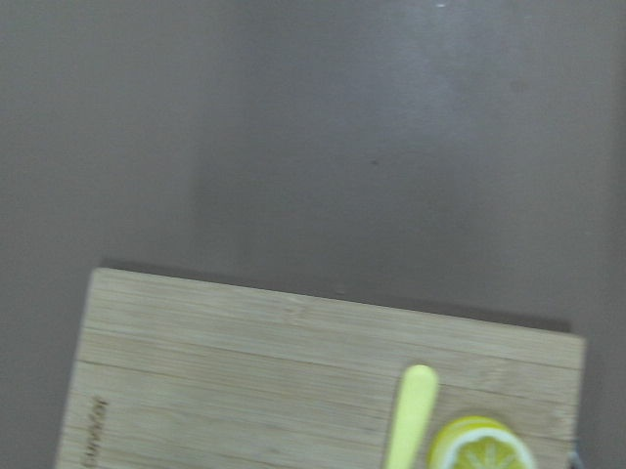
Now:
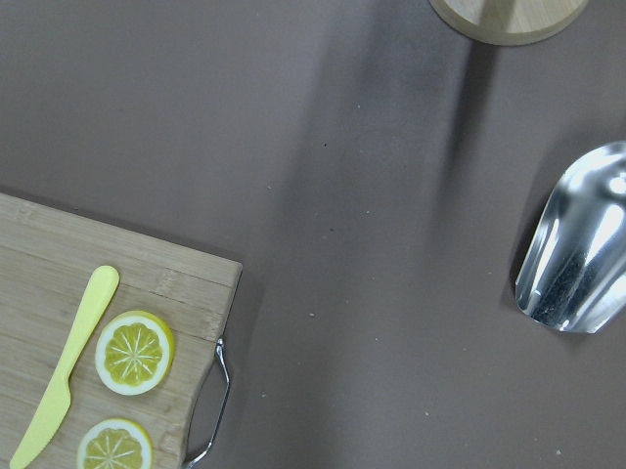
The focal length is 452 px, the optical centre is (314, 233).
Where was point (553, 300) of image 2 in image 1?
out of view
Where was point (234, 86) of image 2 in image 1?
[512, 111]
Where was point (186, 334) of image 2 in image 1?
[533, 437]
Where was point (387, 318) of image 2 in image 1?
out of view
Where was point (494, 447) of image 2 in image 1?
out of view
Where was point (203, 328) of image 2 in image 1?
[555, 426]
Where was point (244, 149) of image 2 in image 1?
[542, 189]
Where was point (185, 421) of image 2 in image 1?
out of view
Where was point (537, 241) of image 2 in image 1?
out of view
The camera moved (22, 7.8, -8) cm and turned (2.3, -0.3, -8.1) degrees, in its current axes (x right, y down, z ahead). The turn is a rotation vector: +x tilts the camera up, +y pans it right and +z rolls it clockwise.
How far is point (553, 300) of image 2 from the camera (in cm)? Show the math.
Match in image 1: out of view, so can't triangulate
Depth ~ 34.5 cm
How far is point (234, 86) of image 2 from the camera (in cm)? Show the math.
Match in image 1: (512, 111)
Lens distortion: small
Corrected for the turn = (512, 111) rotated by (-2.3, 0.3, 8.1) degrees = (527, 159)
Shift in x = 527 - 234 = 293 px
Pixels from centre = 527 - 314 = 213 px
Depth = (focal length * move right - pixels from centre * move ahead) / shift = (452 * 22 - 213 * (-8)) / 293 = (9944 - (-1704)) / 293 = 11648 / 293 = 39.8 cm
